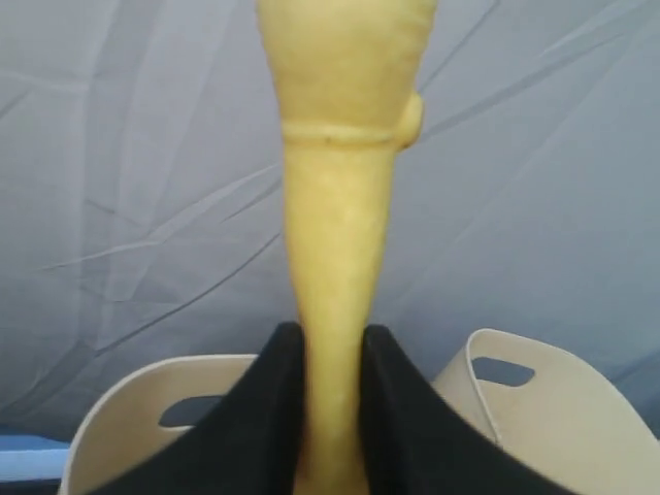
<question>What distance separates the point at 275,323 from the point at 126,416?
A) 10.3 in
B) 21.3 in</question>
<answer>A)</answer>
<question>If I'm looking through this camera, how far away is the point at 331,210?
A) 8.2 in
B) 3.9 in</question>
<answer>B)</answer>
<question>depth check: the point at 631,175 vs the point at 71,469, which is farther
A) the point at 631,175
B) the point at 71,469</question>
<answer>A)</answer>
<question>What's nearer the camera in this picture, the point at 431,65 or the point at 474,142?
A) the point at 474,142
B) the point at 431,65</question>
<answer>B)</answer>
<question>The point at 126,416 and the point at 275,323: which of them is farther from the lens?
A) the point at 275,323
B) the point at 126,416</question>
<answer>A)</answer>
